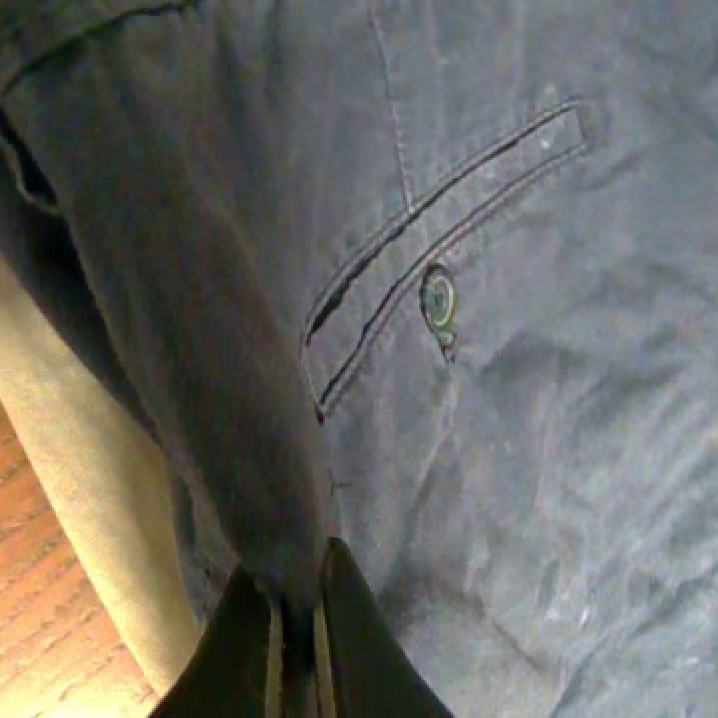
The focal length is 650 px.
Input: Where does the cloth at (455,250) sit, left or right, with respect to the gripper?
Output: Should be right.
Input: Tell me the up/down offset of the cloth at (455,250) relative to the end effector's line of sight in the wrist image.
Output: 0.023 metres up in the tool frame.
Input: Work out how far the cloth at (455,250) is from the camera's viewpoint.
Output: 0.182 metres.
